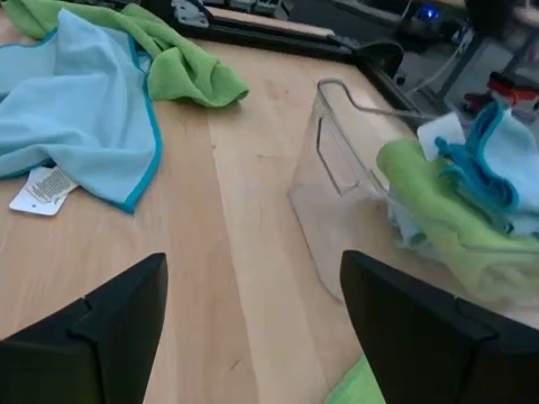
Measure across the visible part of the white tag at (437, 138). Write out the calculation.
Physical size: about 4.0 cm
Edges: (421, 145), (461, 128)
Apparent size = sqrt((461 - 421)^2 + (145 - 128)^2) = 43 px
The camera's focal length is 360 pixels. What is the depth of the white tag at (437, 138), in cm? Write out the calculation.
Depth = focal length * physical size / apparent size = 360 * 4.0 / 43 = 33.5 cm
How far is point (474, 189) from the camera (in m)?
0.305
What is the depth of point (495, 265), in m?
0.260
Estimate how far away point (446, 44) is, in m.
2.998
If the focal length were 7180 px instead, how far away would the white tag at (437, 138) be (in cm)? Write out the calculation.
Depth = focal length * physical size / apparent size = 7180 * 4.0 / 43 = 667.9 cm
